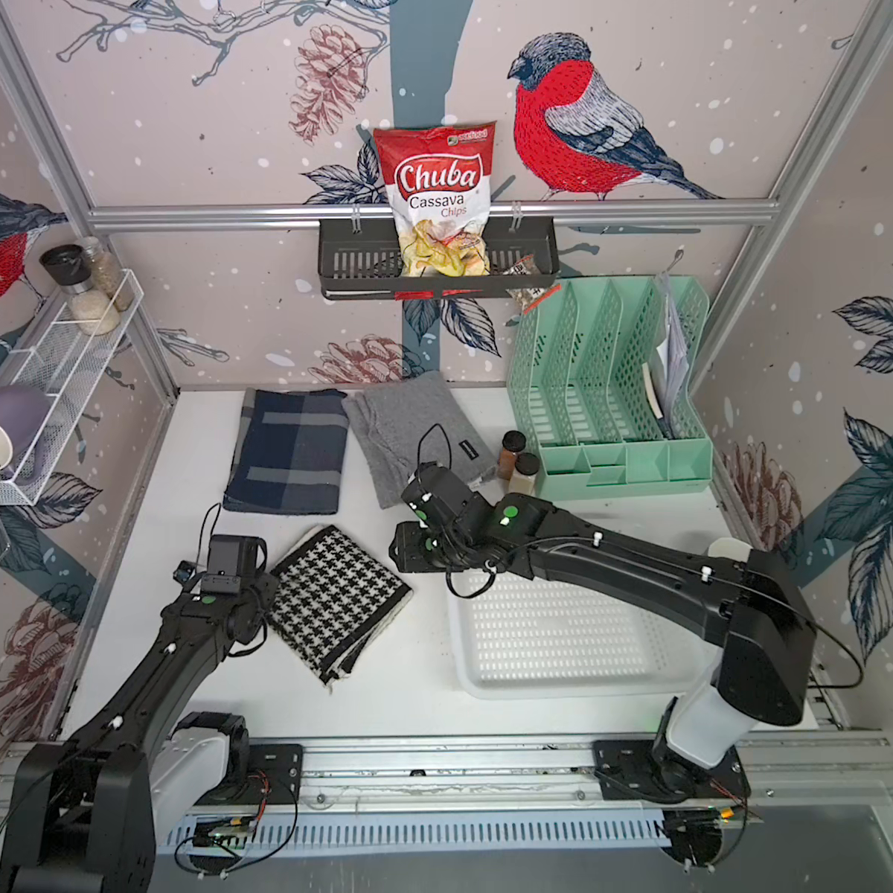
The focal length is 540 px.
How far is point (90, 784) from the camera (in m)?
0.44
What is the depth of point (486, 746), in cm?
78.0
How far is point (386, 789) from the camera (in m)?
0.74
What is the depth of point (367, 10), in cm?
75.7
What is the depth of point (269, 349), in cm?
121.3
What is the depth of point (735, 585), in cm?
45.8
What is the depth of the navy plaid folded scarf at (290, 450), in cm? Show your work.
Edges: (235, 445), (345, 456)
Actual span ≈ 22.7 cm
Span in the image = √((345 − 235)² + (456 − 445)²) = 111 px
Distance from the camera = focal length × actual span / span in the image = 540 × 22.7 / 111 = 110.4 cm
